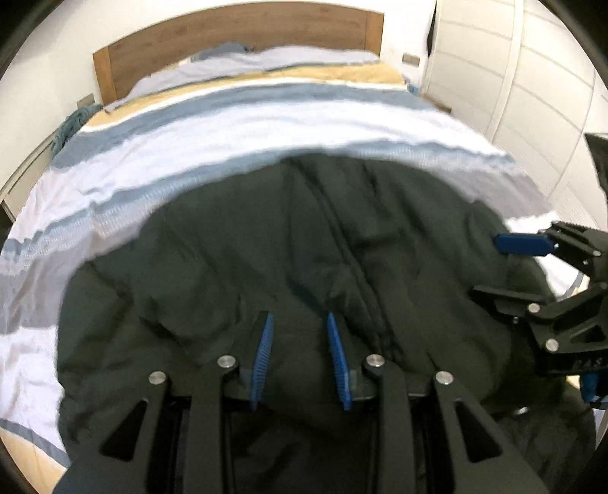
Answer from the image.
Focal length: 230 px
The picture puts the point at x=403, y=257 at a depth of 0.140 m.
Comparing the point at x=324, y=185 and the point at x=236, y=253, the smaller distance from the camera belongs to the point at x=236, y=253.
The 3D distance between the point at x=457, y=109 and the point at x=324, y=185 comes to 1.732 m.
